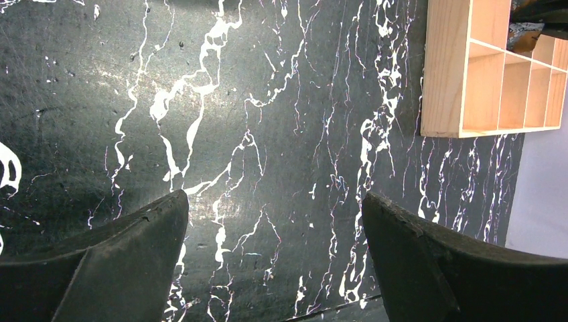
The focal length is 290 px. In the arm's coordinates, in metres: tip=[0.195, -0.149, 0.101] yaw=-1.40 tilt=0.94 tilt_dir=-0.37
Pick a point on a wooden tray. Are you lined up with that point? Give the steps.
Wooden tray: pixel (493, 93)
Where the gripper would land if it went straight down: (207, 175)
Gap right in the image ≈ 0.404 m
Gap up in the image ≈ 0.088 m
Image right, in the arm's axes = (cos(yaw), sin(yaw)) = (cos(-1.40), sin(-1.40)) = (0.170, -0.985)
Image up, in the arm's axes = (-sin(yaw), cos(yaw)) = (0.985, 0.170)
Move = gap right * image right + gap up * image up = 0.404 * (0.170, -0.985) + 0.088 * (0.985, 0.170) = (0.155, -0.383) m
New position = tip + move = (0.195, -0.149) + (0.155, -0.383) = (0.350, -0.532) m
Length of the move = sqrt(0.155^2 + (-0.383)^2) = 0.413 m
Lined up (within 0.02 m)? 0.413 >= 0.02, so no
